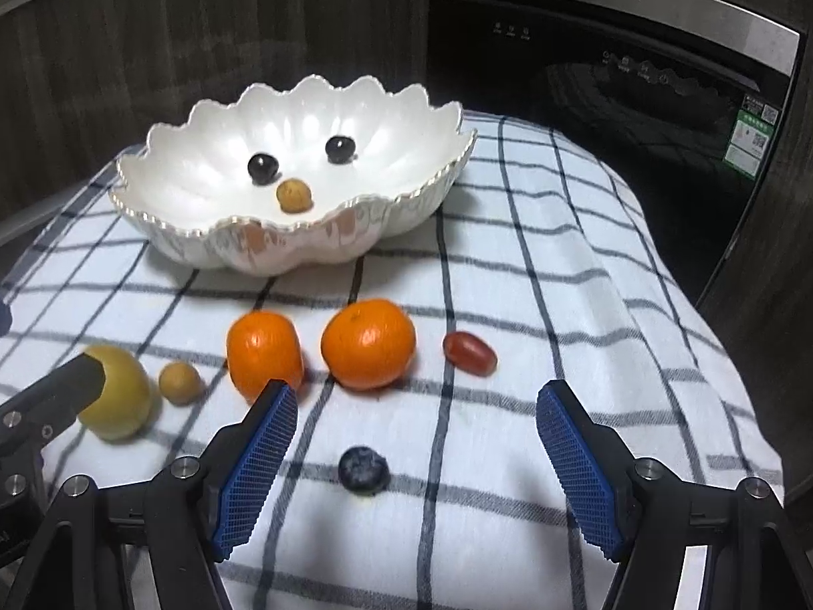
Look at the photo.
Input: If you need the shorter item, which of the blueberry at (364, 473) or the orange at (368, 344) should you not choose?
Output: The orange.
Input: Which would need a smaller patch of clear table to be put down, the blueberry or the orange at (368, 344)?
Output: The blueberry.
Input: With a dark bar growing down from the image's top, would the blueberry stay uncovered longer than the orange at (368, 344)?
Output: Yes.
